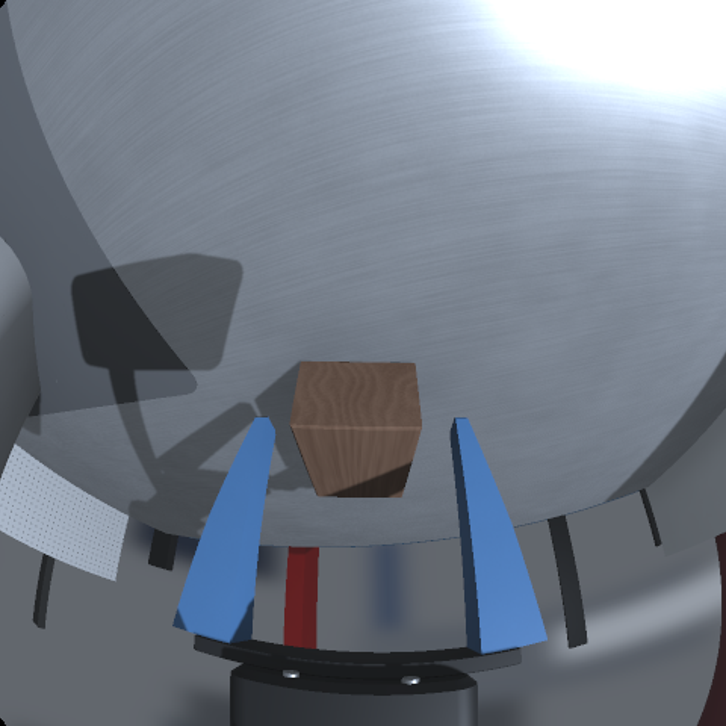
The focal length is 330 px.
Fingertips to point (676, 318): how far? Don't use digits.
seven inches

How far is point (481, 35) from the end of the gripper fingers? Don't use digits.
six inches

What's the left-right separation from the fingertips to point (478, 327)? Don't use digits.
right: two inches

